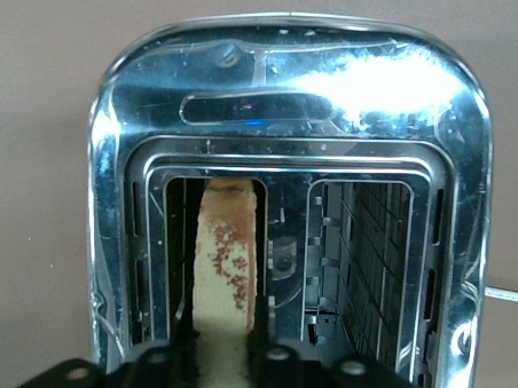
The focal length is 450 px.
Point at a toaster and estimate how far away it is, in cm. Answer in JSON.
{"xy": [354, 120], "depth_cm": 15.2}
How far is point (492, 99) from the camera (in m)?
0.33
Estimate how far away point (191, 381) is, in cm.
13.1
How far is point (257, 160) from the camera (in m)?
0.16
